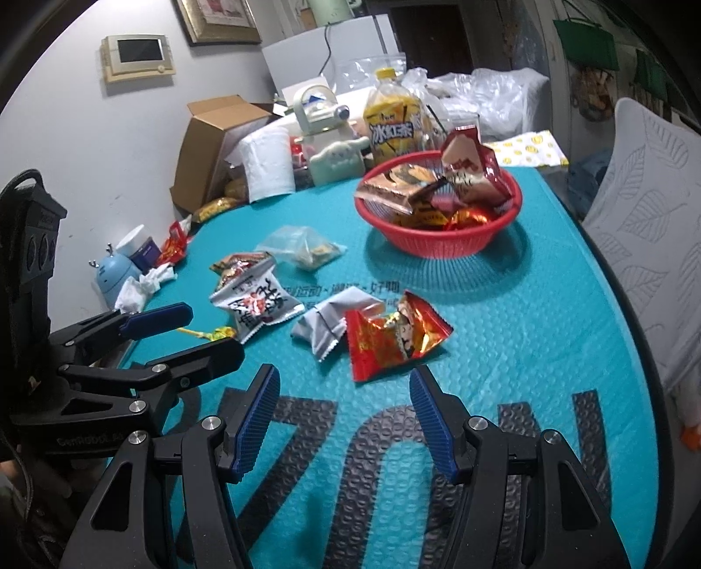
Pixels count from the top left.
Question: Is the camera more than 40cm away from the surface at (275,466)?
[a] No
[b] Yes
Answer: a

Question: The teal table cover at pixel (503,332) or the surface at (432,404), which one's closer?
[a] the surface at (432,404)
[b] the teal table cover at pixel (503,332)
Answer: a

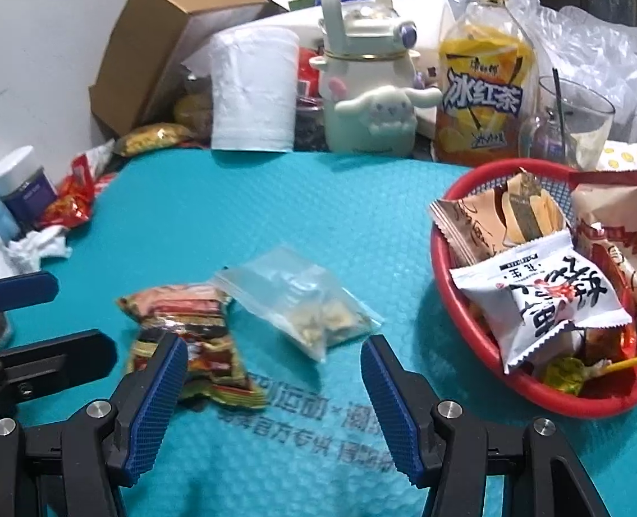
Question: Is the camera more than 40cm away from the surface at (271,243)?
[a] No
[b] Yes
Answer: a

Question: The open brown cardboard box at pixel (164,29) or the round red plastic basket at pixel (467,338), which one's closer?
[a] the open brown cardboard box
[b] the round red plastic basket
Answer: b

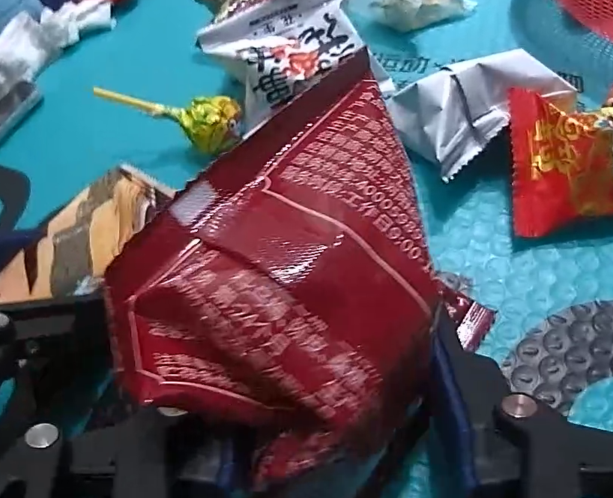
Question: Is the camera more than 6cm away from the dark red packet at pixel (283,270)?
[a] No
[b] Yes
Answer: b

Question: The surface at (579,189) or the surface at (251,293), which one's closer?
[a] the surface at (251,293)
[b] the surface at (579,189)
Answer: a

